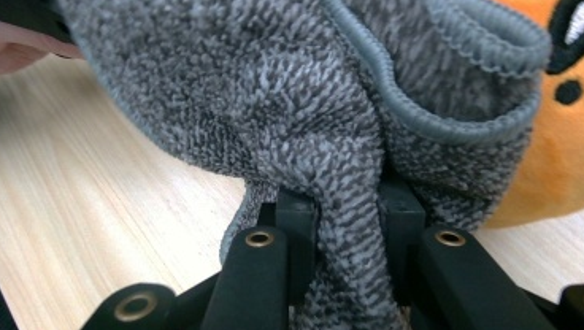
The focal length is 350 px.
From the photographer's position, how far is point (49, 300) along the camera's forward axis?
0.18 metres

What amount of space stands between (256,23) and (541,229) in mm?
153

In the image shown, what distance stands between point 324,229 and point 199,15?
0.05 metres

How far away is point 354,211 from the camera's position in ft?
0.24

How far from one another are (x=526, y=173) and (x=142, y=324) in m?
0.09

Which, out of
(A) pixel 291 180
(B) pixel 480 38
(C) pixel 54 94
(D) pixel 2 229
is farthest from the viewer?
(C) pixel 54 94

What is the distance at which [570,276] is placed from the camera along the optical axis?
0.457 feet

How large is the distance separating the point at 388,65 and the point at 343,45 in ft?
0.03

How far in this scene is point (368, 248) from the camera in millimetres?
73

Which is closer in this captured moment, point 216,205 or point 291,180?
point 291,180

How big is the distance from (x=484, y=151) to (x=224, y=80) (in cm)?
5.5

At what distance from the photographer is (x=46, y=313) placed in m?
0.18

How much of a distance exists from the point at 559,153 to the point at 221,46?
87 millimetres

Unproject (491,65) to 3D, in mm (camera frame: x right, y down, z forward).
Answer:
(34, -17, 57)

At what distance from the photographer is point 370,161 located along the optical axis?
0.250ft

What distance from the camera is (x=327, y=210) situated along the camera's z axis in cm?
7.6

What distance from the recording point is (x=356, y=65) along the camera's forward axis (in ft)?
0.23

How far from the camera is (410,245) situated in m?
0.07

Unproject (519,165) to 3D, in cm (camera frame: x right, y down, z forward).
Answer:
(5.4, 0.0, 7.9)

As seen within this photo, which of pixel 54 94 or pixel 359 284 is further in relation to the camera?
pixel 54 94

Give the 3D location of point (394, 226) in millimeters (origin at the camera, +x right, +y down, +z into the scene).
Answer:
(22, 13, 75)

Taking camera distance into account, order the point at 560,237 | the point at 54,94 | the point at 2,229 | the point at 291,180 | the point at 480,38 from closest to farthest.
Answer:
the point at 480,38
the point at 291,180
the point at 560,237
the point at 2,229
the point at 54,94

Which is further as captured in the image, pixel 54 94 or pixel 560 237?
pixel 54 94
